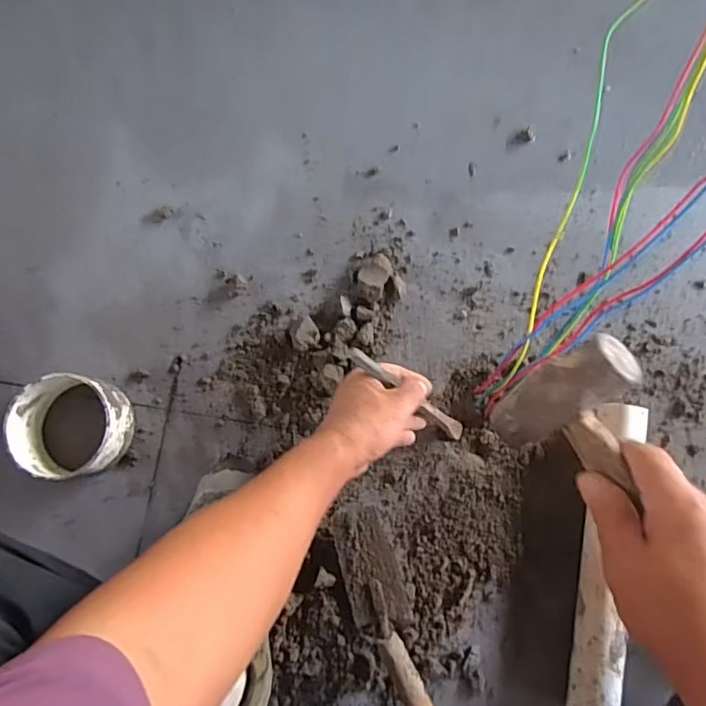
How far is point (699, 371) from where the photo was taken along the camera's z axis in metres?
0.64

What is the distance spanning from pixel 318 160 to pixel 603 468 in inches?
20.01

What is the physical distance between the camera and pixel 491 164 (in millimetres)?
687

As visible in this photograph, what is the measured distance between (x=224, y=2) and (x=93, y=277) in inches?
16.51

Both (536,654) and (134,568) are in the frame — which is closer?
(134,568)

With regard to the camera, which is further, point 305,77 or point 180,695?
point 305,77

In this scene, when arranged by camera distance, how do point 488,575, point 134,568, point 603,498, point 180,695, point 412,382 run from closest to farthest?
point 180,695 → point 134,568 → point 603,498 → point 412,382 → point 488,575

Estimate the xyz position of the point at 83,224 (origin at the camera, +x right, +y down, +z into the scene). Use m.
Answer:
(-0.337, -0.160, 0.679)

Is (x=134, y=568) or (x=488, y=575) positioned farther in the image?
(x=488, y=575)

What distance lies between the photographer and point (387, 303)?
2.133ft

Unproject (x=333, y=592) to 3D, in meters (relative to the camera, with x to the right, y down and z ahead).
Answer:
(-0.022, 0.258, 0.584)

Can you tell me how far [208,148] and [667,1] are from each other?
584mm

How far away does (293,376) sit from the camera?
0.64 m

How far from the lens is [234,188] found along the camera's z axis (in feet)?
2.24

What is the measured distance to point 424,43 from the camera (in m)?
0.72

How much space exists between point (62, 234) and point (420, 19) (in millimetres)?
544

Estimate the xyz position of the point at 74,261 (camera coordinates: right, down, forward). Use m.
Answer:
(-0.346, -0.114, 0.674)

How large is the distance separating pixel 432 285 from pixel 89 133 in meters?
0.47

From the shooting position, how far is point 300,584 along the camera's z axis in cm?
58.1

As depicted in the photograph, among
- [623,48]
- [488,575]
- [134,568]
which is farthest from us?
[623,48]

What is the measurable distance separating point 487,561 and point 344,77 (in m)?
0.62

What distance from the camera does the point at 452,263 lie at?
665 mm

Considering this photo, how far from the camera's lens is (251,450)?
2.051ft
